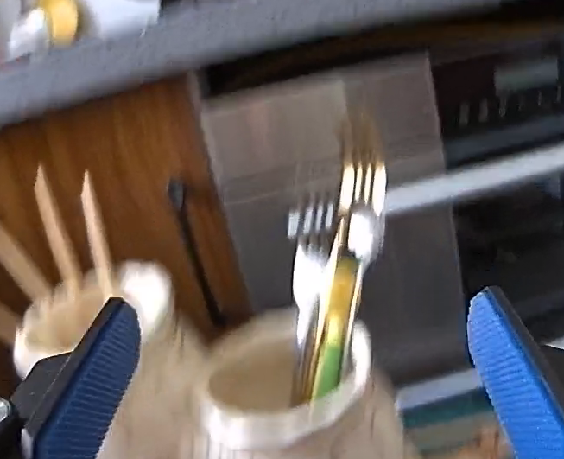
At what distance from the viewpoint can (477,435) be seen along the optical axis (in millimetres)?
296

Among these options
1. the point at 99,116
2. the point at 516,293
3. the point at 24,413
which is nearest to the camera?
the point at 24,413

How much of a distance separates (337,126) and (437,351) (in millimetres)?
260

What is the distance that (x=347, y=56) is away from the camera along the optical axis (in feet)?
1.507

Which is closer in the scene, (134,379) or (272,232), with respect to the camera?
(134,379)

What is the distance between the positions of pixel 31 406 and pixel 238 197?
39.1 cm

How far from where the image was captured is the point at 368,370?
21.6 centimetres

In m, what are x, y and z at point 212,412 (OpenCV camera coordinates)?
(-0.030, 0.077, 0.213)

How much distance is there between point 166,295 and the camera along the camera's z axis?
0.244 meters

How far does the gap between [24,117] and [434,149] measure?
0.370 m

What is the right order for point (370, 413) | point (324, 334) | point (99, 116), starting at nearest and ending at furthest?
1. point (370, 413)
2. point (324, 334)
3. point (99, 116)

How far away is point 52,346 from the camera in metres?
0.244

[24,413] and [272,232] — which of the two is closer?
[24,413]

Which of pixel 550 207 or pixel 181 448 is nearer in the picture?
pixel 181 448

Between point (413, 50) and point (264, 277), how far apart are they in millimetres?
250

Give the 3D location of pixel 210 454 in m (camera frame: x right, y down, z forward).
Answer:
(-0.032, 0.099, 0.217)

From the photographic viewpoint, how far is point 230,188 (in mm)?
462

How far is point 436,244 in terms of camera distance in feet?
1.599

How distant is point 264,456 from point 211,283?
0.978 feet

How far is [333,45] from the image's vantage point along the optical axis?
483 mm

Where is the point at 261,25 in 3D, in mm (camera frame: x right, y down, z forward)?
(-17, -155, 387)

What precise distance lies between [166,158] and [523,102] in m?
0.326

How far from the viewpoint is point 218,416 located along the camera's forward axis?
21.0cm
